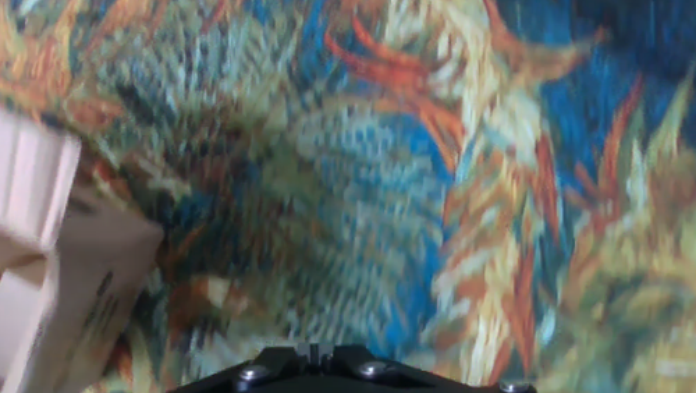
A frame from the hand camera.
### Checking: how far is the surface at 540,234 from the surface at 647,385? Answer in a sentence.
Between the surface at 540,234 and the surface at 647,385, the distance is 11.5 cm.

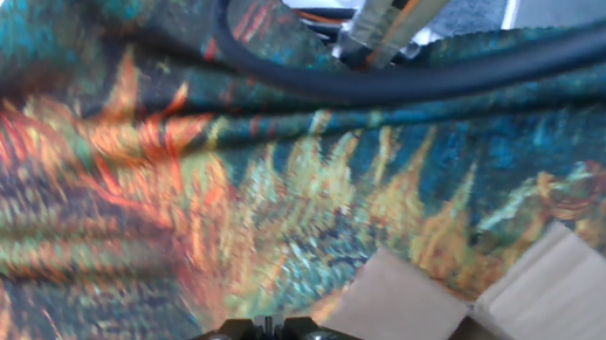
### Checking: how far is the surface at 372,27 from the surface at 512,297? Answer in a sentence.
Between the surface at 372,27 and the surface at 512,297, the distance is 14.6 cm.

